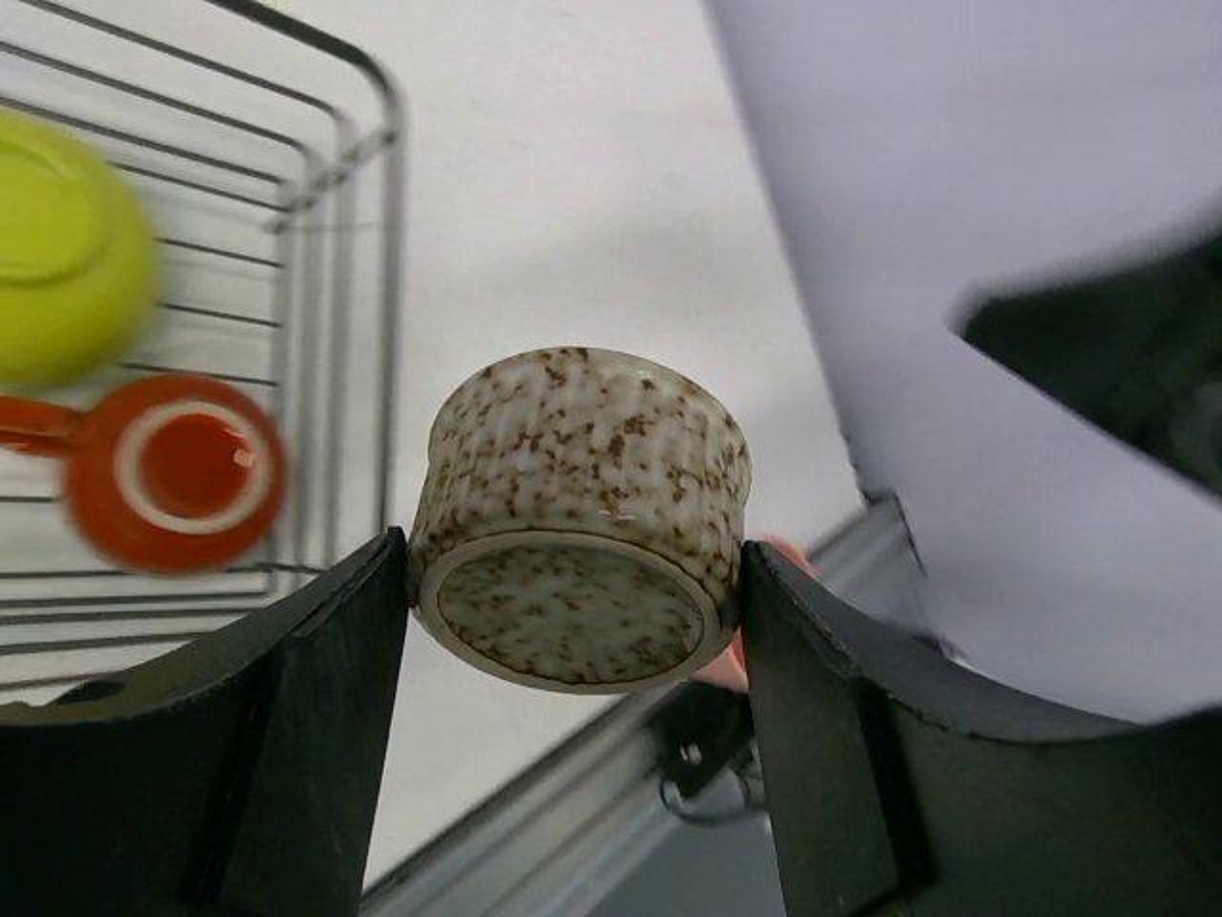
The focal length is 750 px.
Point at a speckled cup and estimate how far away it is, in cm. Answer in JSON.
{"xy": [583, 476], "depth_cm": 12.0}
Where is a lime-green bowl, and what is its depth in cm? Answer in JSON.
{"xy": [56, 266], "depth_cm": 26.1}
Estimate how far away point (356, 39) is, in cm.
44.0
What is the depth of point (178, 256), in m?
0.36
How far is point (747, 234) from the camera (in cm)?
66.5
